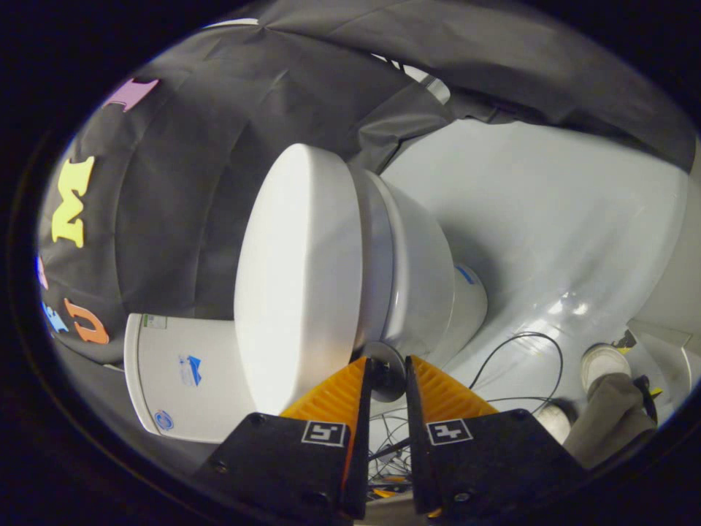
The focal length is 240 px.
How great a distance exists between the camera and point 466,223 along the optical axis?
55.1 cm

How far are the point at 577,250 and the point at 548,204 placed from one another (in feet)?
0.463

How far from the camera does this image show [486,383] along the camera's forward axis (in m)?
0.397

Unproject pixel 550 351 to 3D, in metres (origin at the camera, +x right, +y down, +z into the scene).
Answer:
(0.393, 0.211, 0.311)

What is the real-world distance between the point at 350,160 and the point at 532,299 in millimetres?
882

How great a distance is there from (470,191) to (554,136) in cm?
33.4

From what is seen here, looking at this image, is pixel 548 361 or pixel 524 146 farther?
pixel 524 146

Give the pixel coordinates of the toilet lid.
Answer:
(296, 277)

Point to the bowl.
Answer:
[420, 285]

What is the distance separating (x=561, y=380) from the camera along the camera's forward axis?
0.860ft

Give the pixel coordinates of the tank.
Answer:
[186, 380]

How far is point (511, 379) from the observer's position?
0.356 meters

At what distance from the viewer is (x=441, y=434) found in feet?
0.194

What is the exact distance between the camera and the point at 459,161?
0.600 metres

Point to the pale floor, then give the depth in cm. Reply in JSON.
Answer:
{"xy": [558, 219], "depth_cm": 35.2}

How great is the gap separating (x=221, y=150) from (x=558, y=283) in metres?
1.082

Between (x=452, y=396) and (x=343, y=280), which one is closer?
(x=452, y=396)

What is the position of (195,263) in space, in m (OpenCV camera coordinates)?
(-0.688, -0.002, 0.862)

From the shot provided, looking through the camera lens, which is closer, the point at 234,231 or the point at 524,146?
the point at 524,146

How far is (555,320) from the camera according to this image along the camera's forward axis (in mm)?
324

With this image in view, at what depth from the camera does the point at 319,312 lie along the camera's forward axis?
150 mm
